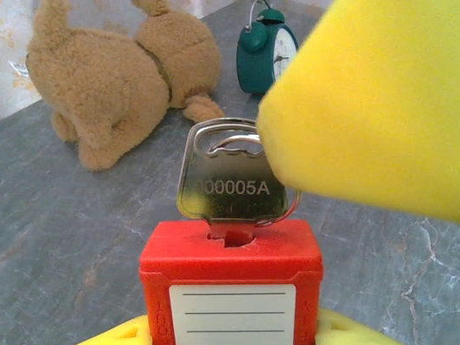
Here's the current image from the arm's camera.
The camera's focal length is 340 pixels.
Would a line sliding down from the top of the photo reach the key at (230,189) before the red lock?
yes
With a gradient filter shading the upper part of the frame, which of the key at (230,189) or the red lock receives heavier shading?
the key
